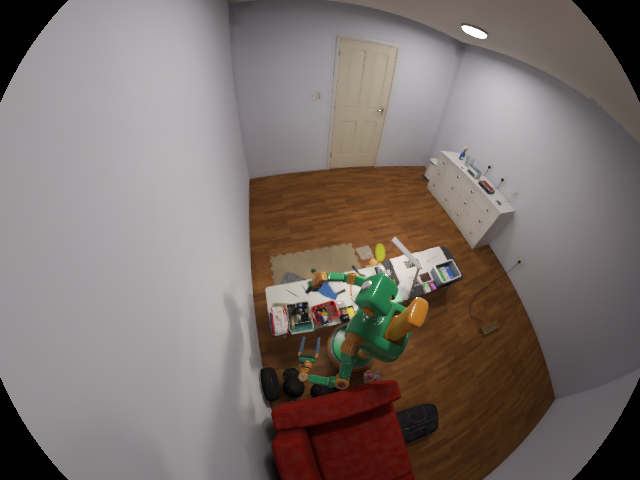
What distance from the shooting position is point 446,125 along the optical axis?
2704 millimetres

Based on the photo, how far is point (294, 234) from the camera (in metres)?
2.341

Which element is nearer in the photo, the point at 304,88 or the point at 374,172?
the point at 304,88

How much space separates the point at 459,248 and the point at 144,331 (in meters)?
2.994

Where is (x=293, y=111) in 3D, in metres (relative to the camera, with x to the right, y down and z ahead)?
(-0.340, -1.649, 2.334)

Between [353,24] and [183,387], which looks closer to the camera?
[183,387]

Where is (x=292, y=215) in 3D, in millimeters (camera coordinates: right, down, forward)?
(-334, -298, 2524)

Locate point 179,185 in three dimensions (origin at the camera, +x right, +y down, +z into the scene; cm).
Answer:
(-51.9, -20.1, 63.7)

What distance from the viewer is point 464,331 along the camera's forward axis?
1.656 m

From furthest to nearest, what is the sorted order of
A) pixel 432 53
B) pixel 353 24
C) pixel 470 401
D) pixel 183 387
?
pixel 432 53 > pixel 353 24 > pixel 470 401 > pixel 183 387

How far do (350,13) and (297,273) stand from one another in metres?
3.053

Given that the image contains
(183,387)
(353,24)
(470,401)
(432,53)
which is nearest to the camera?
(183,387)

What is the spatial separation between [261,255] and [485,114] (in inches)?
137.39

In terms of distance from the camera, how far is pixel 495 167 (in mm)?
2036

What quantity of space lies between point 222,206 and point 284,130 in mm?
1777

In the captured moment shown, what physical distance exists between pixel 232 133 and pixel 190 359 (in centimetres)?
198.7

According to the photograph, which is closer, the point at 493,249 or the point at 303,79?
the point at 303,79

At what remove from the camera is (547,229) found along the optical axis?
4.599 feet

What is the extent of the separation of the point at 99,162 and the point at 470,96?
147.53 inches

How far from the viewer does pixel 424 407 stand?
114.5 cm

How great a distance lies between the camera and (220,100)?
4.148ft

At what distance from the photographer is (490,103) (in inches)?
68.30

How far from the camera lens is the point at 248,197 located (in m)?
2.654
